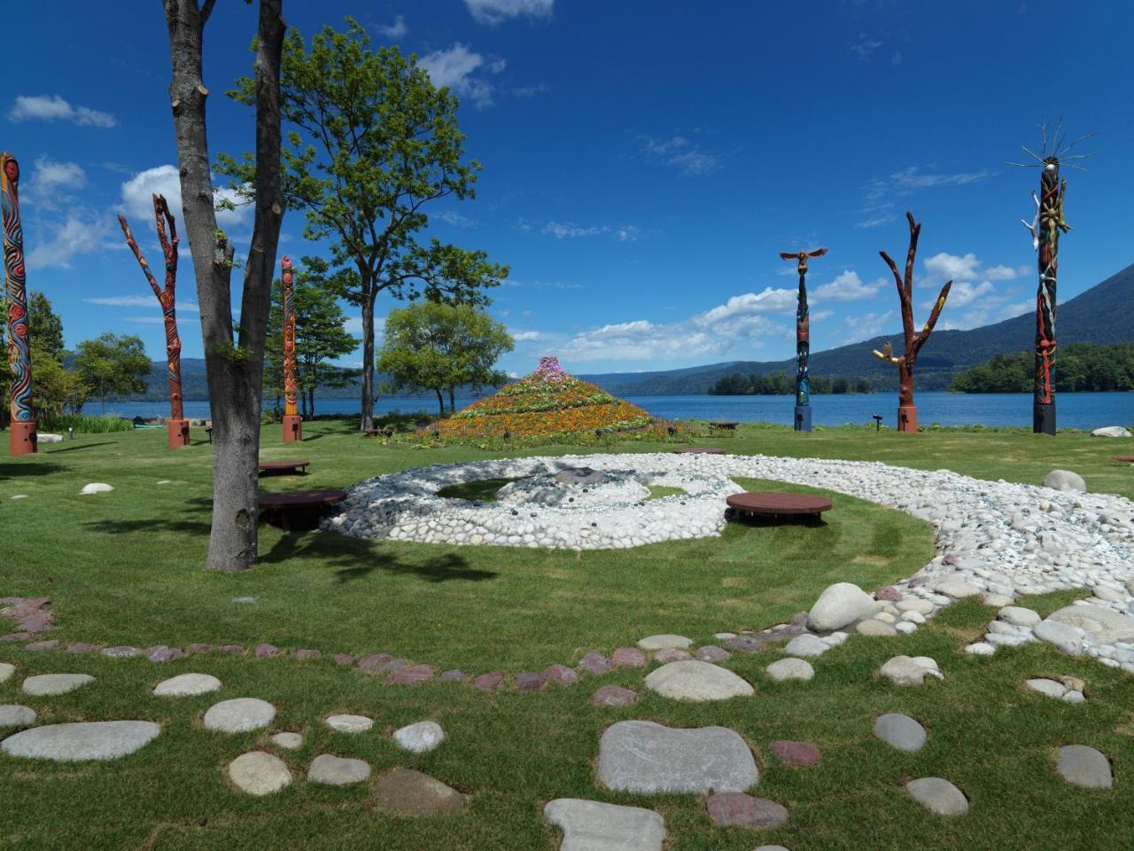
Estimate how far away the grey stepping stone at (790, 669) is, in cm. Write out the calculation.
Endpoints: (765, 670), (814, 669)
Physical span ≈ 34.0 cm
Span in pixels = √((814 − 765)² + (670 − 669)²) = 49 px
Focal length ≈ 600 px
Distance from the camera = focal length × physical span ÷ span in pixels = 600 × 34.0 ÷ 49 = 416.3 cm
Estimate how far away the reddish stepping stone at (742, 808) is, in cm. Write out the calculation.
Endpoints: (706, 807), (788, 814)
Physical span ≈ 38.2 cm
Span in pixels = √((788 − 706)² + (814 − 807)²) = 82 px
Distance from the camera = focal length × physical span ÷ span in pixels = 600 × 38.2 ÷ 82 = 279.5 cm
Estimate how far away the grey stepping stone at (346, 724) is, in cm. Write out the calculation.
Endpoints: (325, 721), (373, 725)
Physical span ≈ 28.1 cm
Span in pixels = √((373 − 325)² + (725 − 721)²) = 48 px
Distance from the camera = focal length × physical span ÷ span in pixels = 600 × 28.1 ÷ 48 = 351.2 cm
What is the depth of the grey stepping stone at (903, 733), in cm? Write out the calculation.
Endpoints: (876, 718), (924, 746)
Physical span ≈ 30.7 cm
Span in pixels = √((924 − 876)² + (746 − 718)²) = 56 px
Distance from the camera = focal length × physical span ÷ span in pixels = 600 × 30.7 ÷ 56 = 328.9 cm
